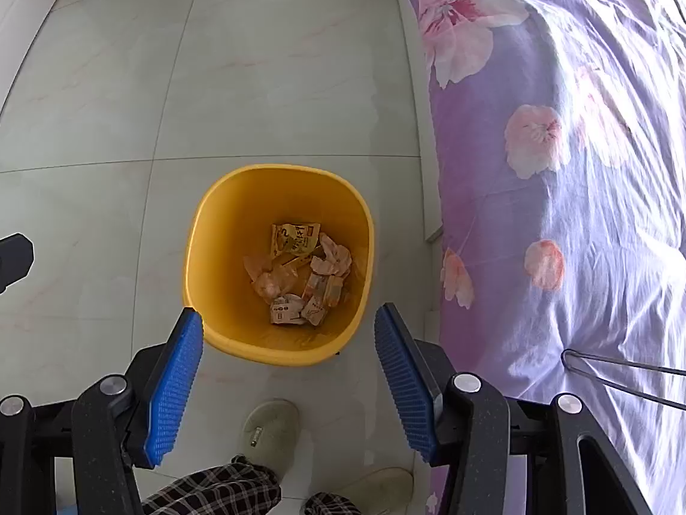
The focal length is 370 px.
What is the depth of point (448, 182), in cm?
37.8
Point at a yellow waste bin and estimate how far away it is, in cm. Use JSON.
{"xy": [244, 202], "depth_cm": 49.9}
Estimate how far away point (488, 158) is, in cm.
32.7
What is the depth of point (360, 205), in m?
0.405
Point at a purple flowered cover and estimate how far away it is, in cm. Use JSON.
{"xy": [583, 240], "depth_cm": 25.5}
